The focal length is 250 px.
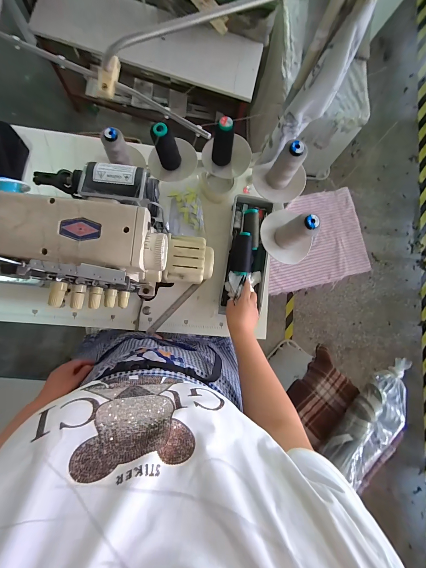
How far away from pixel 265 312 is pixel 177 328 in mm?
255

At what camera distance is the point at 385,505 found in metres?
1.351

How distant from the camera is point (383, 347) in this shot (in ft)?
5.045

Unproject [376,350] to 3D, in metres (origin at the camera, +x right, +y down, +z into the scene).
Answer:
(0.992, 0.402, 1.527)

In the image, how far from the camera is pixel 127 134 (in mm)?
1556

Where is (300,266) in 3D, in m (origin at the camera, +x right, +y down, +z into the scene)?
(0.394, -0.080, 1.126)

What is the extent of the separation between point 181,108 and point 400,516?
262.9 centimetres

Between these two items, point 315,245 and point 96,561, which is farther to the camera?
point 315,245

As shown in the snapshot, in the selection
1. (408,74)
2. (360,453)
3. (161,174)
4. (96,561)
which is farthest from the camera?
(408,74)

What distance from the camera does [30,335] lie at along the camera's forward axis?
137.0cm

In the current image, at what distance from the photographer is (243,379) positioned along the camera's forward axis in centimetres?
50.4

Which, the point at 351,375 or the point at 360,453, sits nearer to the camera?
the point at 360,453

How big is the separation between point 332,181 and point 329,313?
2.728 ft

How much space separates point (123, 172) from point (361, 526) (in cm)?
51.2

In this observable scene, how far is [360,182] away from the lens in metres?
1.585

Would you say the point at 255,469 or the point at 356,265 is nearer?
the point at 255,469

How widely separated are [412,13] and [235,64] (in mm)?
1466

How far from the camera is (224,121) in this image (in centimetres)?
52.3

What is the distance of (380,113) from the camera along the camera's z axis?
174.7 cm

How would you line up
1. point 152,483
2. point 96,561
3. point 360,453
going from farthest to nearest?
1. point 360,453
2. point 152,483
3. point 96,561

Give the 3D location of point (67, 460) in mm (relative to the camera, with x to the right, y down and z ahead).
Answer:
(-123, 149, 211)

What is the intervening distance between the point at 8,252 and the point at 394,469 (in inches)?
79.17

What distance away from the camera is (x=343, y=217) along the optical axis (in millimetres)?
1157
